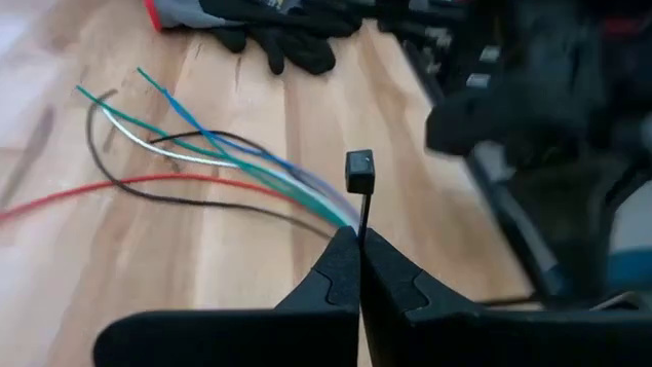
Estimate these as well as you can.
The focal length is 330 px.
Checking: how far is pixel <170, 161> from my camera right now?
about 0.220 metres
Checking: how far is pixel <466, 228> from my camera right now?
about 0.223 metres
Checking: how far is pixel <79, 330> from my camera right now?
about 0.145 metres
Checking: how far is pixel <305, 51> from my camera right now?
about 0.325 metres
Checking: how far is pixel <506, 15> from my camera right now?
about 0.207 metres
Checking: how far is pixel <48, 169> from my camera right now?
about 0.200 metres
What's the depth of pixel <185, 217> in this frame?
about 0.193 metres
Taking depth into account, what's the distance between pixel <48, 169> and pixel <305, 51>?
about 0.227 metres
